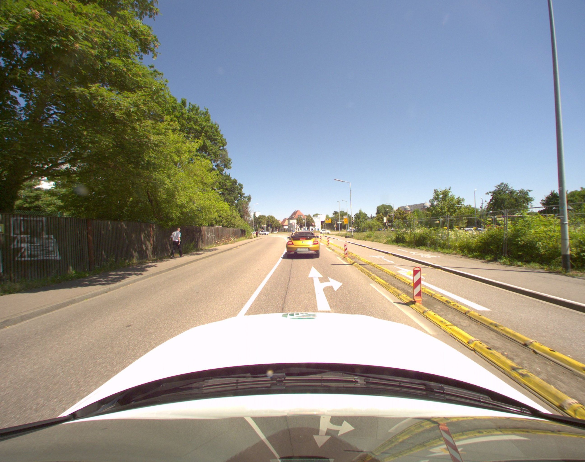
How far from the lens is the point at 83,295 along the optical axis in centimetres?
533

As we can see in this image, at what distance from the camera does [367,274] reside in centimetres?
727

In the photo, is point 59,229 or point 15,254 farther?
point 59,229

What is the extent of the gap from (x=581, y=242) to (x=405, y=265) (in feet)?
15.8

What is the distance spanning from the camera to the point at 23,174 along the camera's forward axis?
22.2ft

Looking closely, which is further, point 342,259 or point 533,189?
point 533,189

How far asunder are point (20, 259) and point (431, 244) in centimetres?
1768

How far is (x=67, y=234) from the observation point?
296 inches

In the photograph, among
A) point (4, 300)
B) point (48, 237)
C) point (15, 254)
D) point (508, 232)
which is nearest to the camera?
point (4, 300)

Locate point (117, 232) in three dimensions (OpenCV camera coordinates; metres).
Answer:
(-8.08, 0.11, 9.89)

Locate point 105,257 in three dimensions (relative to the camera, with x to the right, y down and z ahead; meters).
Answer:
(-7.94, 1.12, 9.09)

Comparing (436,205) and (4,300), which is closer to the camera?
(4,300)

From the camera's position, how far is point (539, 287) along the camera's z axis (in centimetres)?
515

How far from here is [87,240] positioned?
8341 mm

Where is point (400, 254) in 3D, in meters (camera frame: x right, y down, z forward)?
(5.49, 1.31, 11.60)

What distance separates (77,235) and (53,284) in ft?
7.12

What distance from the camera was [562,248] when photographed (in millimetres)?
6245

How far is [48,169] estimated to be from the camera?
725 centimetres

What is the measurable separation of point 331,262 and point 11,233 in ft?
34.0

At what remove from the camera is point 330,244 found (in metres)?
21.2

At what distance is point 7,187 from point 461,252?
17.1m

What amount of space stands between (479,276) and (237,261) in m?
9.79

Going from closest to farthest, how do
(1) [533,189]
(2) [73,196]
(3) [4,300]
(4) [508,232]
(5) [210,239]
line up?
(3) [4,300] < (4) [508,232] < (2) [73,196] < (5) [210,239] < (1) [533,189]
